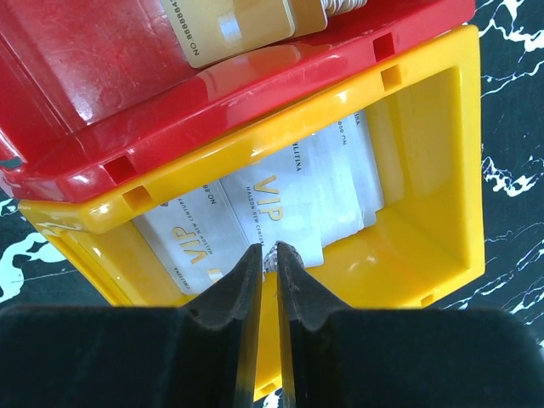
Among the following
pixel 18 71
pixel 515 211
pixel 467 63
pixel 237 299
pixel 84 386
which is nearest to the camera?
pixel 84 386

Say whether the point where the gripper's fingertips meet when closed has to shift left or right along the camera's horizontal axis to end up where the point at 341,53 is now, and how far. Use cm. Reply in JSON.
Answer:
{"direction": "right", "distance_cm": 2.2}

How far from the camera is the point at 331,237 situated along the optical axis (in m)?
0.202

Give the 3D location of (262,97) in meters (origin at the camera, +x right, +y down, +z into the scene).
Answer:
(-0.003, -0.033, 0.100)

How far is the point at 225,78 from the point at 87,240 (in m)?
0.084

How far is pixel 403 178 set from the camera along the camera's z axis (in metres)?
0.179

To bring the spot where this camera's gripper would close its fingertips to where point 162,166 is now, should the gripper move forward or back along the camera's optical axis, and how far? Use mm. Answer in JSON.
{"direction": "back", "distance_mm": 50}

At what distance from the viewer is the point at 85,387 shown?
2.9 cm

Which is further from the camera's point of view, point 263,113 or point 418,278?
point 418,278

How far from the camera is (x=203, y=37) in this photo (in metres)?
0.145

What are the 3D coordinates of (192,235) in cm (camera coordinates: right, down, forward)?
(-4.2, 1.5, 17.6)

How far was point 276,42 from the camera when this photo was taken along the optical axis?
139 mm

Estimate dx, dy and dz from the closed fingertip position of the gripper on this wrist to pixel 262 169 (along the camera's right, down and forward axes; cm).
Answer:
(-0.4, -3.8, 1.6)

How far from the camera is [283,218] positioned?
0.180 m

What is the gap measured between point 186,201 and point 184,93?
5.7cm

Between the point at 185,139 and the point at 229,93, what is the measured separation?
0.019 meters

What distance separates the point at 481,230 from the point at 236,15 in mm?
145

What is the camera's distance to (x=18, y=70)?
0.140 meters

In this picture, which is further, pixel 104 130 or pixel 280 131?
pixel 104 130

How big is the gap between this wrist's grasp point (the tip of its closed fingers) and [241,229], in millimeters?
33

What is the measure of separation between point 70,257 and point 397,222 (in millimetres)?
172

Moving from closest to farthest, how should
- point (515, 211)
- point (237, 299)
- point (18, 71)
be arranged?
point (237, 299)
point (18, 71)
point (515, 211)

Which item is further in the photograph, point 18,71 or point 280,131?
point 18,71

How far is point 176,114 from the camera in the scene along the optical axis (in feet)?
0.325

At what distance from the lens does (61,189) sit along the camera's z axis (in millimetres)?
95

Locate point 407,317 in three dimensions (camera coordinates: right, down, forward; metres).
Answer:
(0.013, 0.011, 0.033)

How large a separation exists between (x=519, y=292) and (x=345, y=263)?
24.5 centimetres
